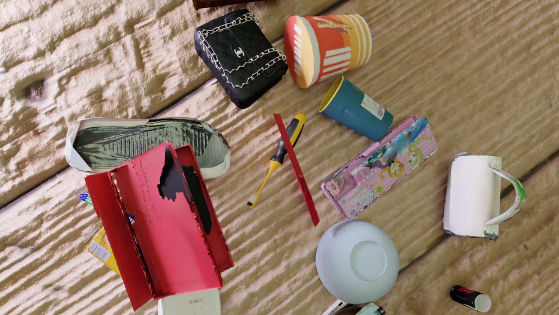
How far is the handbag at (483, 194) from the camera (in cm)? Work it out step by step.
Edge pixels: (484, 155), (484, 238)
Physical span across the view ≈ 14.3 cm
Apparent span = 238 - 155 = 83 px
Focal length ≈ 400 px
Depth = focal length * physical span / apparent span = 400 * 14.3 / 83 = 68.9 cm
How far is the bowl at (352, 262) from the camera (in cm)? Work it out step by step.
Edge pixels: (356, 220), (356, 304)
Physical span across the view ≈ 14.6 cm
Apparent span = 304 - 220 = 84 px
Depth = focal length * physical span / apparent span = 400 * 14.6 / 84 = 69.5 cm
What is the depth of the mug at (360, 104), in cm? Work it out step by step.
Edge pixels: (327, 91), (387, 131)
Physical span across the view ≈ 13.2 cm
Apparent span = sqrt((387 - 327)^2 + (131 - 91)^2) = 72 px
Depth = focal length * physical span / apparent span = 400 * 13.2 / 72 = 73.3 cm
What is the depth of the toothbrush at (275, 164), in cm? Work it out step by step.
Edge pixels: (304, 113), (249, 205)
Physical span across the view ≈ 19.6 cm
Apparent span = sqrt((304 - 249)^2 + (205 - 113)^2) = 107 px
Depth = focal length * physical span / apparent span = 400 * 19.6 / 107 = 73.3 cm
